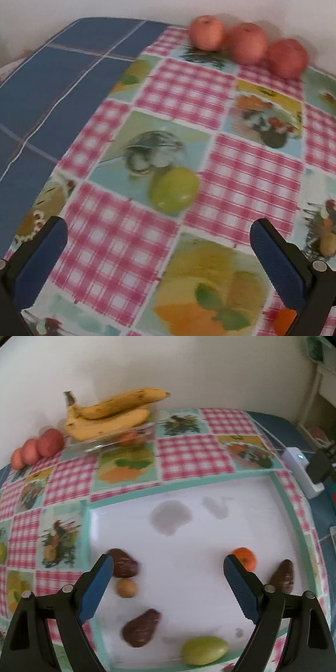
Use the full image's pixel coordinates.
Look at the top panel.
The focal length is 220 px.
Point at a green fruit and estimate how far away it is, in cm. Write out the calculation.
Position in the image: (175, 190)
Endpoints: (152, 204), (197, 176)
Apparent span = √((197 − 152)² + (204 − 176)²) = 53 px
Physical span ≈ 4.9 cm
Distance from the camera = focal length × physical span ÷ apparent span = 220 × 4.9 ÷ 53 = 20.3 cm
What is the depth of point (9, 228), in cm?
21.1
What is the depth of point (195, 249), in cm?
19.5
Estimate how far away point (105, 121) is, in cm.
28.3
